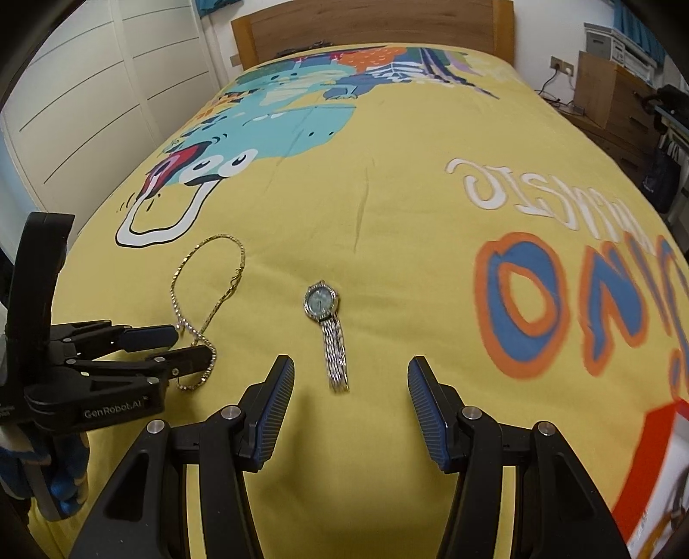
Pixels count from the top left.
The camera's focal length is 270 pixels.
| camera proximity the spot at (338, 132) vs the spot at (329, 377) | spot at (329, 377) |
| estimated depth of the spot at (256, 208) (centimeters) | 24.7 |
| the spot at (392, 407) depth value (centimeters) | 13.4 |
